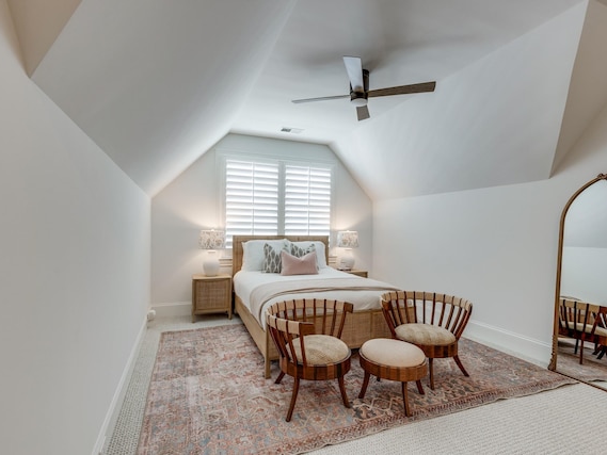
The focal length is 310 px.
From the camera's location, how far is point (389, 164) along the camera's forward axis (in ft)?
15.3

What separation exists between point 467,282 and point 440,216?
96 cm

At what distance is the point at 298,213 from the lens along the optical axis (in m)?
5.23

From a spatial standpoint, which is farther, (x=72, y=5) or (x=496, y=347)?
(x=496, y=347)

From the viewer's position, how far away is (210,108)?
101 inches

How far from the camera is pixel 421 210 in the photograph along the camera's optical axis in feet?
15.4

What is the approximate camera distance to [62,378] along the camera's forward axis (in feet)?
3.80

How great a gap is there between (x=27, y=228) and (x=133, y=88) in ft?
2.55

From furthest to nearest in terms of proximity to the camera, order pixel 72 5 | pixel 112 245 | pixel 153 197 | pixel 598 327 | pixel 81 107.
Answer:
pixel 153 197
pixel 598 327
pixel 112 245
pixel 81 107
pixel 72 5

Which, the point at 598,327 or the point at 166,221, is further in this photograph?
the point at 166,221

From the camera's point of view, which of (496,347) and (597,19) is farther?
(496,347)

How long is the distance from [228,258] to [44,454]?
148 inches

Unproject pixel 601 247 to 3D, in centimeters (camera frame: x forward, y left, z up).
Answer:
(276, -258, -18)

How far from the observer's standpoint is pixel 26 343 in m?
0.88

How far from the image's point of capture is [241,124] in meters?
4.40

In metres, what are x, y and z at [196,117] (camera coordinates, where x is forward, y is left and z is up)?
(2.47, 0.88, 0.90)

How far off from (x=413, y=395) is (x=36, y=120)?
109 inches

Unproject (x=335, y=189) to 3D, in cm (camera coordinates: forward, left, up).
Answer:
(551, -56, 69)

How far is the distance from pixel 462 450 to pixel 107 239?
97.9 inches

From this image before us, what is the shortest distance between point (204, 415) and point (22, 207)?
6.09 ft

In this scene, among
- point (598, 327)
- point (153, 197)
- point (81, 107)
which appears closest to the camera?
point (81, 107)

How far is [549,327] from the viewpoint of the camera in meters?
3.11

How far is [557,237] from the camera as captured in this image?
308 centimetres
